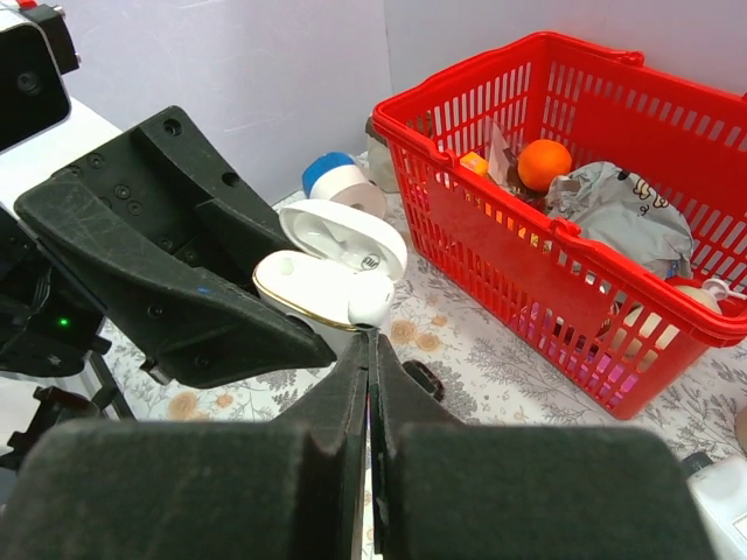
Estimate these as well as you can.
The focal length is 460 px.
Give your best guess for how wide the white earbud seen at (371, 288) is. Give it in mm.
Best guess: 15 millimetres.
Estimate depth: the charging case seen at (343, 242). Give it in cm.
I'd say 16.3 centimetres.
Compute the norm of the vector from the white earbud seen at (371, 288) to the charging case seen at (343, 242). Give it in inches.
My estimate is 1.0 inches.
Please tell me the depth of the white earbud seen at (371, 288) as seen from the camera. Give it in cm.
Around 14.8 centimetres.
